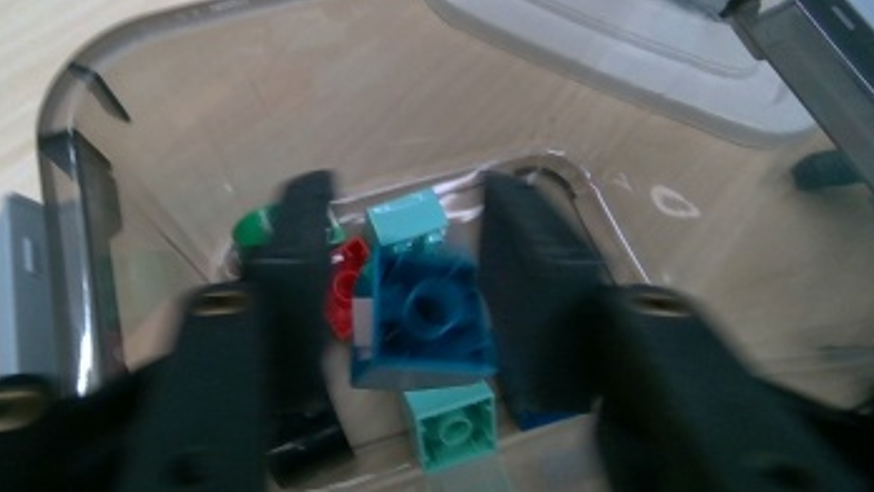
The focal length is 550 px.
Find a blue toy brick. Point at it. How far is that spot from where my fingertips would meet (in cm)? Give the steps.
Where the fingertips would meet: pixel (405, 226), depth ≈ 11.4 cm
Blue toy brick: pixel (408, 219), depth ≈ 23.5 cm
Ahead = object depth - fingertip depth = 23.5 - 11.4 = 12.1 cm
Right of the fingertips ≈ 1.2 cm
Down from the fingertips ≈ 0.5 cm
Straight-line distance = √(ahead² + right² + down²) = √(12.1² + 1.2² + 0.5²) = 12.2 cm
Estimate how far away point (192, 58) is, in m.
0.17
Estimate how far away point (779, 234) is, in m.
0.28
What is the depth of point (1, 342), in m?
0.14
